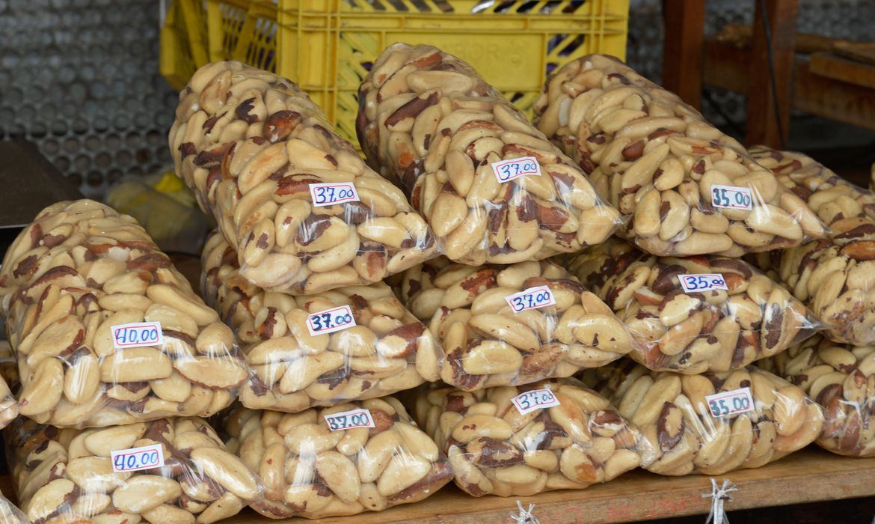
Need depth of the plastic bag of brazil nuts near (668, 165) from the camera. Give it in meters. It's about 1.268 m away.
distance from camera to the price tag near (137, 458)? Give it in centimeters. I'd say 115.3 cm.
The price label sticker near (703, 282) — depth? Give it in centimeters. It's roughly 126.9 cm from the lens.
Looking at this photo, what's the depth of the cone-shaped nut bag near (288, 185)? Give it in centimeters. That's 120.1 cm.
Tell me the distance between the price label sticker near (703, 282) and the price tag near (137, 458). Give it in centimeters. About 45.3 cm, straight-line.
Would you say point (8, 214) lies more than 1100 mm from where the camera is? Yes
